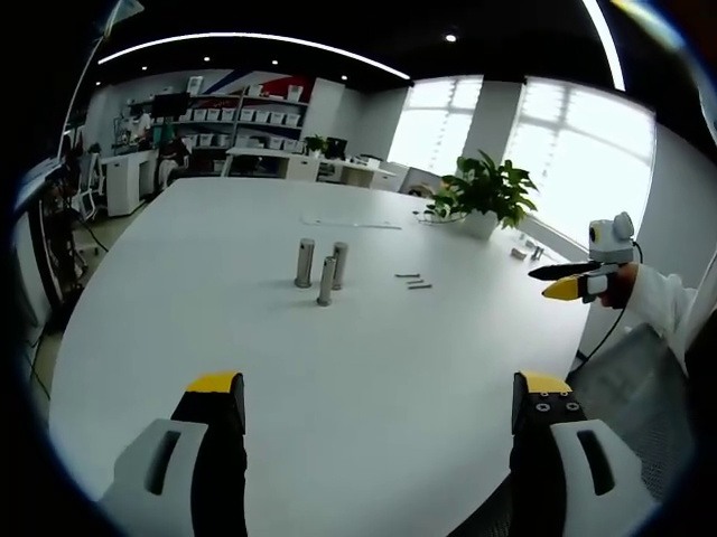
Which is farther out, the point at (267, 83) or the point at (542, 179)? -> point at (267, 83)
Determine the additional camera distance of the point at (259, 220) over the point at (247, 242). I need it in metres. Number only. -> 0.10
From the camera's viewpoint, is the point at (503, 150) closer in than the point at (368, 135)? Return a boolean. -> true
